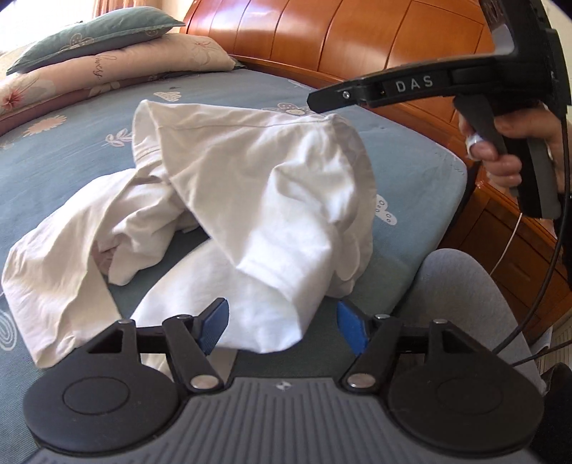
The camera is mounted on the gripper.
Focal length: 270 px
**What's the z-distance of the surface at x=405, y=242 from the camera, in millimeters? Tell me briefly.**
The surface at x=405, y=242 sits 331 mm from the camera.

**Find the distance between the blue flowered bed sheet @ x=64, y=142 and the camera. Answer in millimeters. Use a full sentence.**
The blue flowered bed sheet @ x=64, y=142 appears at a camera distance of 397 mm.

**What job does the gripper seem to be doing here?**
Handling or folding laundry

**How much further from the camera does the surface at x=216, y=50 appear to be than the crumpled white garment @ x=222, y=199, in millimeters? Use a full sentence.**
The front-to-back separation from the crumpled white garment @ x=222, y=199 back to the surface at x=216, y=50 is 680 mm.

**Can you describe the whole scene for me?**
A crumpled white piece of clothing lies on a bed covered with a blue floral sheet, with black gripper jaws in front of it. A pillow and pinkish floral bedding are at the upper left, and a brown wooden headboard or panel stands behind. On the right, a hand holds another black device above a grey-clothed knee.

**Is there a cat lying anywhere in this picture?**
No, there is no cat in view.

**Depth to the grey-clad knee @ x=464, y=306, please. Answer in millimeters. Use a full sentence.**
Judging by eye, the grey-clad knee @ x=464, y=306 is 250 mm from the camera.

